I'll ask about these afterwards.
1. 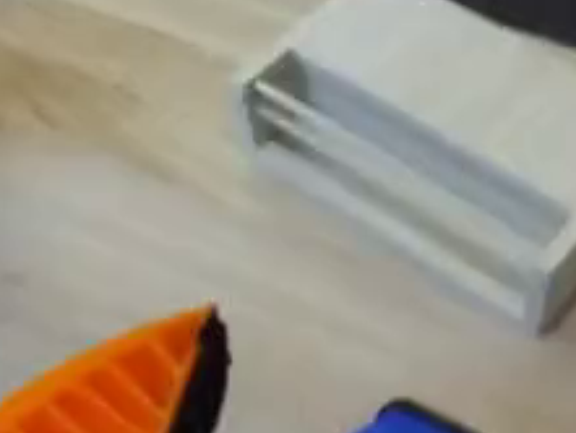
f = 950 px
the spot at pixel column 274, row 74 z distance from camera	48cm
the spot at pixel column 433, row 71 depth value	46cm
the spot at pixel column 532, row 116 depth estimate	44cm
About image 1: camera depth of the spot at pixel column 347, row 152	48cm
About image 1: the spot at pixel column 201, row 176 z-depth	50cm
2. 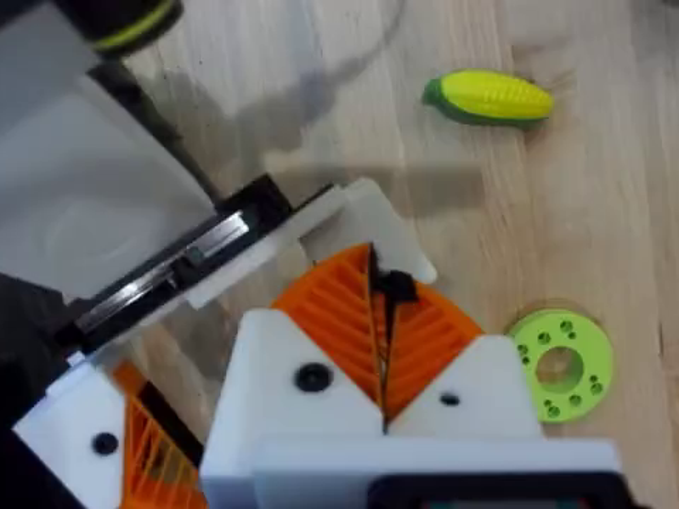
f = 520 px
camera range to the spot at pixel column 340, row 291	17cm
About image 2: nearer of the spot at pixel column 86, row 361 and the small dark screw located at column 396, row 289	The small dark screw located at column 396, row 289
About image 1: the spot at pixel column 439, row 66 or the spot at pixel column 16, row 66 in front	The spot at pixel column 439, row 66
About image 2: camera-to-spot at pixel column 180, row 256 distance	20cm
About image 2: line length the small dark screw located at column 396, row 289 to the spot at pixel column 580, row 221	27cm
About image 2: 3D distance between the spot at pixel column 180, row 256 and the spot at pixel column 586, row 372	32cm
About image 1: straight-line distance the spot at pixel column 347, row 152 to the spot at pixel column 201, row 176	8cm
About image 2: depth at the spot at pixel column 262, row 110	37cm
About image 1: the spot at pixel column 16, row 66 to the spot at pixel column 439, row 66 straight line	25cm
